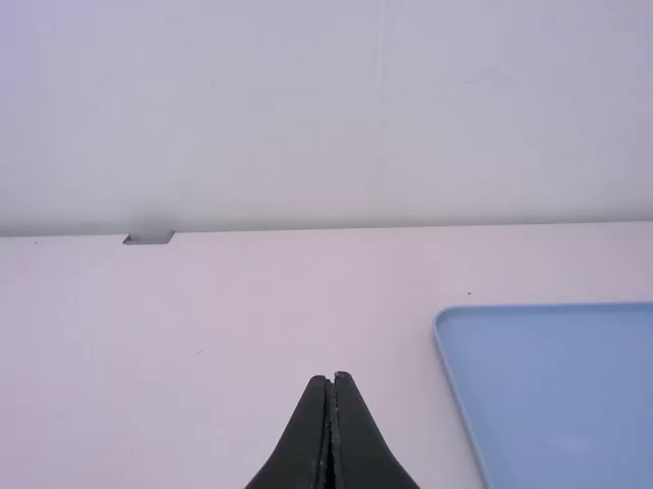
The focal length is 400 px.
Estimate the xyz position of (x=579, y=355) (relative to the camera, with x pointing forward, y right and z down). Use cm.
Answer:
(36.1, 22.9, 9.6)

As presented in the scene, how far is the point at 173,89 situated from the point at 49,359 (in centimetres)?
34.1

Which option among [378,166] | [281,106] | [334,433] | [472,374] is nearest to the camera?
[334,433]

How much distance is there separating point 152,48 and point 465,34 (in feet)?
1.237

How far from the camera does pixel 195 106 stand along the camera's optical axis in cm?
51.6

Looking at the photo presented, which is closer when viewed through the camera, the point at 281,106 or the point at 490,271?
the point at 490,271

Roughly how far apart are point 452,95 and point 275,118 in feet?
0.756

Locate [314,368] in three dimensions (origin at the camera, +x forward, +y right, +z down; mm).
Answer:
(357, -12, 106)

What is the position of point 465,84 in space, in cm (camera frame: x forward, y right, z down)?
(50.5, 17.5, -21.0)

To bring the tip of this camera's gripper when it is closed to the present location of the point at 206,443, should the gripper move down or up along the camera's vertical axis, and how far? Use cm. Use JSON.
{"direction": "down", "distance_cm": 11.0}

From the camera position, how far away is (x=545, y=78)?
0.504 m

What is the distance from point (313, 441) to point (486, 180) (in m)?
0.575

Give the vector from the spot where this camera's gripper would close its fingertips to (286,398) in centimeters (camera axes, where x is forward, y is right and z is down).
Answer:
(23.4, -3.5, 8.9)

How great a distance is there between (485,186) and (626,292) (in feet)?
0.727

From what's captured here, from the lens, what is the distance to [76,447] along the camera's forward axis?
0.958 ft

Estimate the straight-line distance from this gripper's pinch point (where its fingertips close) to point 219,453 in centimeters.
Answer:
23.8

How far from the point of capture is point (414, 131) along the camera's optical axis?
21.15 inches

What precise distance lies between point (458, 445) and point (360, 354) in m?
0.113

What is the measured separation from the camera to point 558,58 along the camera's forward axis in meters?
0.492

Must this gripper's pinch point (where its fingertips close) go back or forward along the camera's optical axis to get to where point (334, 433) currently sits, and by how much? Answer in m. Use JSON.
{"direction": "back", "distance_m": 0.023}

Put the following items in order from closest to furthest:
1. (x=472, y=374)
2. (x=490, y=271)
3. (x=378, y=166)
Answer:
(x=472, y=374)
(x=490, y=271)
(x=378, y=166)

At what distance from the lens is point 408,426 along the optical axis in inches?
12.03

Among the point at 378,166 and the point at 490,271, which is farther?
the point at 378,166

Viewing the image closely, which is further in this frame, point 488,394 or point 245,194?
point 245,194

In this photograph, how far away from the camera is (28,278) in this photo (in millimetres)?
479

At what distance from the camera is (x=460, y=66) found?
1.624ft

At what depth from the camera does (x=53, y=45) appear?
1.558 feet
